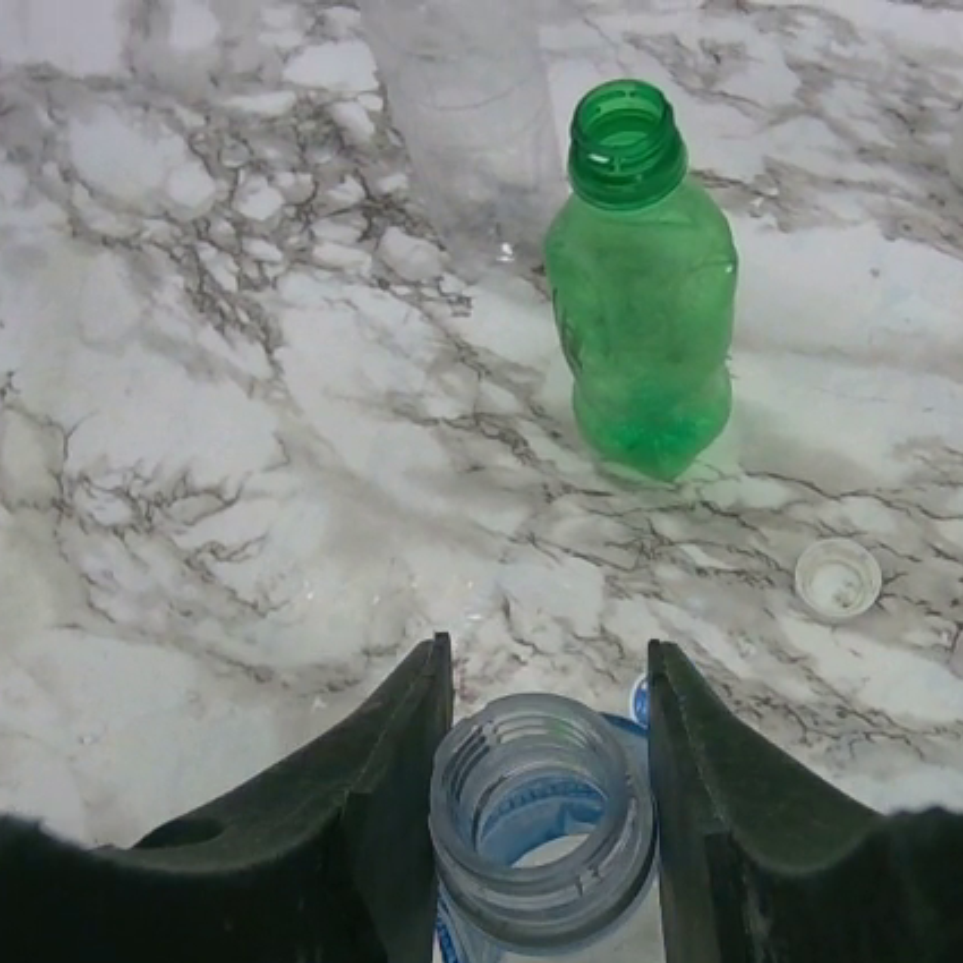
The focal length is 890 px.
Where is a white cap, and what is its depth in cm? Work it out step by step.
Pixel: (837, 576)
Endpoints: (796, 580), (880, 580)
Size in pixels = 880 - 796 = 84 px
Real size ≈ 3.1 cm
Distance = focal length * real size / size in pixels = 890 * 3.1 / 84 = 32.8 cm
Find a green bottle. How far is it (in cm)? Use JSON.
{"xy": [640, 243], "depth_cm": 24.4}
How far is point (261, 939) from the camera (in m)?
0.060
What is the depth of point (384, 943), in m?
0.091
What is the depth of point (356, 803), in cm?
8.4
